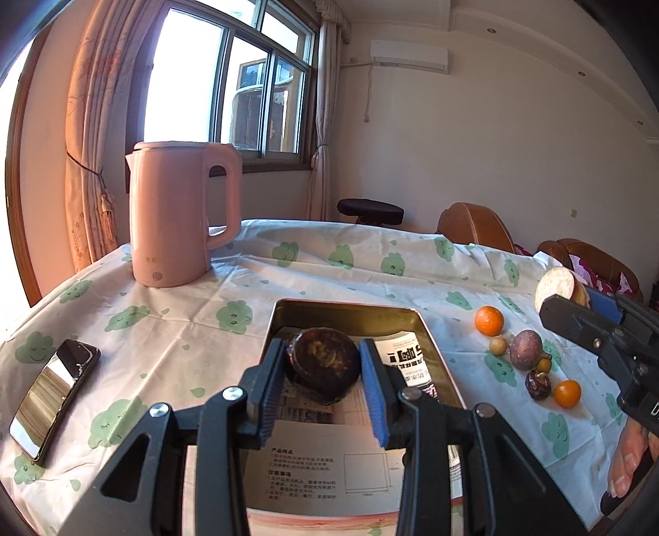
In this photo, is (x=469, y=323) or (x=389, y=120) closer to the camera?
(x=469, y=323)

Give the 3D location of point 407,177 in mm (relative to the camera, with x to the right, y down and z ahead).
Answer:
(853, -1046, 2253)

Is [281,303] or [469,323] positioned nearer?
[281,303]

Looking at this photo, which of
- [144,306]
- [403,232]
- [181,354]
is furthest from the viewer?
[403,232]

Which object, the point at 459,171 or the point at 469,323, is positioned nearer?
the point at 469,323

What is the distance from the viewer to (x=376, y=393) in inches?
3.16

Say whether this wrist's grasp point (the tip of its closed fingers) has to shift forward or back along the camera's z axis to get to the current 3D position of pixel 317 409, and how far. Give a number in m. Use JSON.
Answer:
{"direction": "forward", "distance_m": 0.055}

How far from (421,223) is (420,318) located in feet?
7.95

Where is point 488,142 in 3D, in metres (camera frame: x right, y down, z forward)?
(1.626, -1.361, 1.781)

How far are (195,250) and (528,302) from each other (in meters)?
0.62

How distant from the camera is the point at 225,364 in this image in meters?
0.22

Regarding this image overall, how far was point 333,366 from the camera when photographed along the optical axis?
0.10 m

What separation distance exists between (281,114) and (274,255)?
6.470 feet

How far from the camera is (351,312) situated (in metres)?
0.26

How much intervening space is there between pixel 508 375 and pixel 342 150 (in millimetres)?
2603

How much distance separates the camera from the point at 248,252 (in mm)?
419

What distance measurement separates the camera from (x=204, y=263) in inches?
14.59

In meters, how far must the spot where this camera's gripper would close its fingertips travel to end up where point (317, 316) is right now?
0.13

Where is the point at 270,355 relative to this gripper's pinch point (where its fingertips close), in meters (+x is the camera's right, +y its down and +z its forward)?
(-0.021, -0.004, -0.029)

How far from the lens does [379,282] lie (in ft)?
1.30

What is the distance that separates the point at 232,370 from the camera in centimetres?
21.1

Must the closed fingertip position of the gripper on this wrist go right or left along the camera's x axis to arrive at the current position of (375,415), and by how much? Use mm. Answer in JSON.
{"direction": "right", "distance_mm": 19}

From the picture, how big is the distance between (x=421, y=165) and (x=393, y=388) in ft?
8.44

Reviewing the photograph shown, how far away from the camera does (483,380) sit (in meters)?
0.22

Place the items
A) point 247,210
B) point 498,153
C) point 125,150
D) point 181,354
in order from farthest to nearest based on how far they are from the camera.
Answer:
point 498,153 → point 247,210 → point 125,150 → point 181,354

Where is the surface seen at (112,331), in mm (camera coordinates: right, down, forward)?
(-251, 59, 219)

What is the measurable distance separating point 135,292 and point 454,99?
9.123 feet
